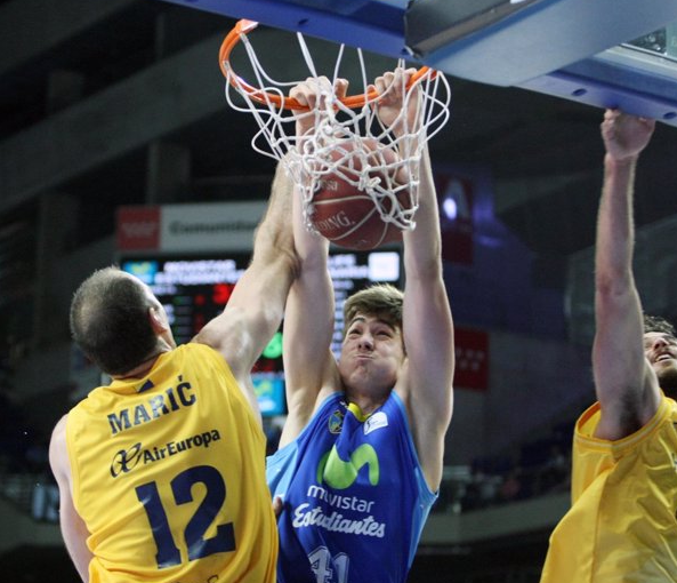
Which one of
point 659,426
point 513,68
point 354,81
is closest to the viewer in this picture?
point 513,68

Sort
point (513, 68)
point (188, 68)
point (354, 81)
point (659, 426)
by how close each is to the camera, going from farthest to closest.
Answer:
point (188, 68)
point (354, 81)
point (659, 426)
point (513, 68)

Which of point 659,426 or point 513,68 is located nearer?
point 513,68

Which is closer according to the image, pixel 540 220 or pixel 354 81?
pixel 354 81

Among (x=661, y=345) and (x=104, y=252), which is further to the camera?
(x=104, y=252)

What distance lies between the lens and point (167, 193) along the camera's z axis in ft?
106

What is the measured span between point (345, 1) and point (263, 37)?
65.9ft

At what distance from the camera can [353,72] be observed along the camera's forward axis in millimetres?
22836

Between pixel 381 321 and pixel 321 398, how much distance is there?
316 millimetres

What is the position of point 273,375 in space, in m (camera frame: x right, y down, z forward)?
(-0.55, 0.71, 19.94)

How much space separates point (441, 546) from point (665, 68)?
2262 cm

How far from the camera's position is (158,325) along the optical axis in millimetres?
6136

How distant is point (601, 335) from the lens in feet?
22.4

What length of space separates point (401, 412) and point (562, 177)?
998 inches

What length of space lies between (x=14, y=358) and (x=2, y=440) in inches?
119

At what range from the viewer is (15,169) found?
3662cm

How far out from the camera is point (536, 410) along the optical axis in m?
32.2

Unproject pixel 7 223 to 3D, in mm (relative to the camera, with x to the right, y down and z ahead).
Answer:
(-5365, -1101, 38390)

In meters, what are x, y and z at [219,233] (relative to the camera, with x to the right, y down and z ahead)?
(-1.12, -0.54, 22.37)

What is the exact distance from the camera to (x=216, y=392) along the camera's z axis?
19.4 feet

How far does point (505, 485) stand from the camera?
2880 cm

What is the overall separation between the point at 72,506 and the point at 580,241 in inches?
1008

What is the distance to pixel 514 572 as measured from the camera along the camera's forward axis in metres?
29.5
